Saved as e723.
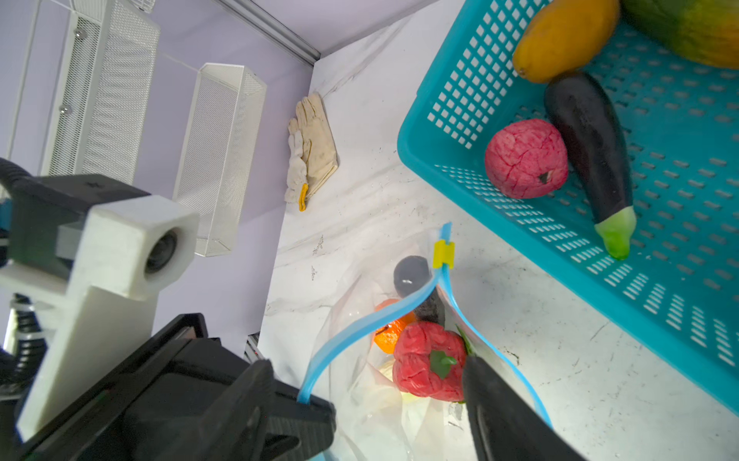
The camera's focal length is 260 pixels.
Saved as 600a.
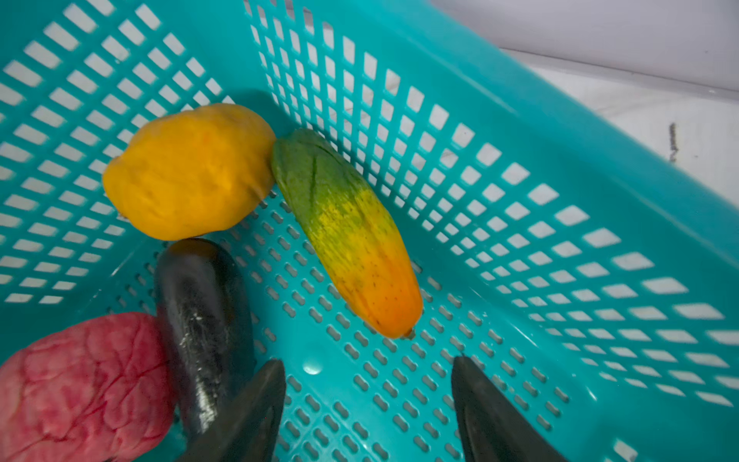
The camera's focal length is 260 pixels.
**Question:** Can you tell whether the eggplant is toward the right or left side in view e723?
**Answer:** Right

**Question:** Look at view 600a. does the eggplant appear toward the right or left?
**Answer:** Left

